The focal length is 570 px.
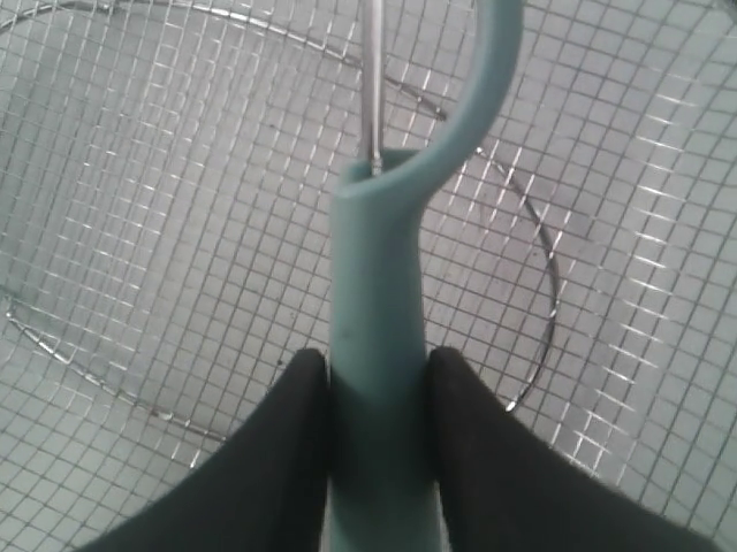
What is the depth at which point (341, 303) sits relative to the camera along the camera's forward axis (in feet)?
0.337

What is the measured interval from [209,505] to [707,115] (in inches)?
6.28

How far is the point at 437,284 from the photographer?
0.166 m

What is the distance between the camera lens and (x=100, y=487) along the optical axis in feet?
0.598

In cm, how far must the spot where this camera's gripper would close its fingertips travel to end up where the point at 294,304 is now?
5.9

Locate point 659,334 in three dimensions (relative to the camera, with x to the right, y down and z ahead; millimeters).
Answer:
(81, 23, 160)

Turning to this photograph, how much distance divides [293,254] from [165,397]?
0.061 metres

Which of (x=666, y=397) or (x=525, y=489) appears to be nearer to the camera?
(x=525, y=489)

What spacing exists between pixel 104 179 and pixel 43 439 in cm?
8.6

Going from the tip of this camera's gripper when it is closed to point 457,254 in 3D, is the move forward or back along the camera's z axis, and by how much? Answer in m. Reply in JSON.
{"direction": "forward", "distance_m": 0.045}

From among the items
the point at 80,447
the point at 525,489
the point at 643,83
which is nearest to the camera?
the point at 525,489

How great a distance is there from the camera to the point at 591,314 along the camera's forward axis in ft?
0.520

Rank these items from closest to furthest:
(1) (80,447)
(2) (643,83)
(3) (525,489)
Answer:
1. (3) (525,489)
2. (2) (643,83)
3. (1) (80,447)

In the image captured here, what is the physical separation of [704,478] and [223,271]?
14.9 cm

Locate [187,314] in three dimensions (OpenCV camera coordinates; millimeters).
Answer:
(-56, 20, 178)

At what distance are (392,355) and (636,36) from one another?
0.384ft

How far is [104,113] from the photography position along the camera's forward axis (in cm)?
18.4

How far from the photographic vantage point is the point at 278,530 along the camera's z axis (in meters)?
0.061

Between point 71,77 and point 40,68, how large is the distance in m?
0.012

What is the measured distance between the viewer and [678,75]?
15.8 centimetres

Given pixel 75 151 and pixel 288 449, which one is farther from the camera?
pixel 75 151

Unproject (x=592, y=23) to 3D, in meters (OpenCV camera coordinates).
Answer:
(0.059, -0.060, 0.152)

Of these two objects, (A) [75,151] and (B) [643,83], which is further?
(A) [75,151]

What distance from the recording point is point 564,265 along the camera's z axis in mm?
159

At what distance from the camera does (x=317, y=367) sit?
102mm

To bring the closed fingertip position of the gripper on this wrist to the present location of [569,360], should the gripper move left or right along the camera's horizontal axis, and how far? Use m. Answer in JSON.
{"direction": "right", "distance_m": 0.057}

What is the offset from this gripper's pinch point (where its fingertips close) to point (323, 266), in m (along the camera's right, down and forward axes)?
(-0.013, -0.027, 0.051)
